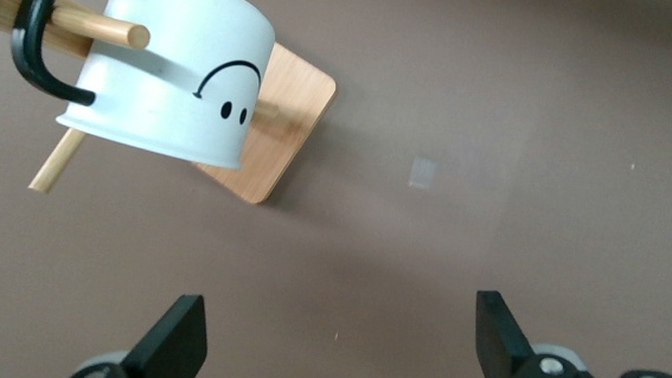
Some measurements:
If you want to line up with the cup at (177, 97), is it a left or a right move? Tell me briefly.
Answer: Left, that's it.
How far forward must the end effector still travel before its fingertips come level with the cup? Answer in a sentence.
Answer: That'd be 0.058 meters.
Give the up/down error between the gripper's forward axis and the cup, measured in the wrist camera view. Answer in a sentence.
Answer: Go 0.072 meters up.
